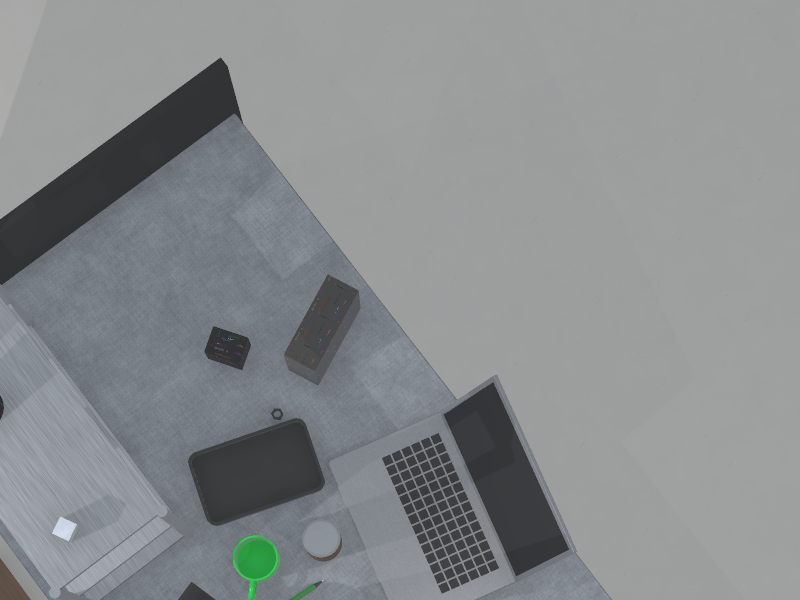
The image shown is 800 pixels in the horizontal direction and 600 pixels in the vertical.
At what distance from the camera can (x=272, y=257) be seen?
14.244 ft

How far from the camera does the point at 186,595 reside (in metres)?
3.42

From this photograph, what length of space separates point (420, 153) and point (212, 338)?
0.94 m

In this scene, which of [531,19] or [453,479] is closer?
[453,479]

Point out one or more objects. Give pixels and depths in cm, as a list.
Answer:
- can [322,540]: 413.3 cm
- box [322,330]: 412.7 cm

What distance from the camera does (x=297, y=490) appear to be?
14.000 ft

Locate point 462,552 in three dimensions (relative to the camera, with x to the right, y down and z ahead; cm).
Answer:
(11.1, 44.7, 423.8)

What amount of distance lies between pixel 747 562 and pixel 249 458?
115.9 cm

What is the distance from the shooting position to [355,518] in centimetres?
425.0

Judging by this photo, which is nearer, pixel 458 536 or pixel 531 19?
pixel 458 536

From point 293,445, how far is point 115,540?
580 millimetres

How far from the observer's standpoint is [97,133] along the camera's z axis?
5007mm

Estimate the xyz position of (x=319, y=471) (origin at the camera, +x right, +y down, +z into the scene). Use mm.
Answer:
(-143, 305, 4257)

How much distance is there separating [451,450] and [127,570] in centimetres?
61.2

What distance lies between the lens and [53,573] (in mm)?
3767

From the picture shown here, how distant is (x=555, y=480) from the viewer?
488.3cm

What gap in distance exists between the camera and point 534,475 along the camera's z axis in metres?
4.09
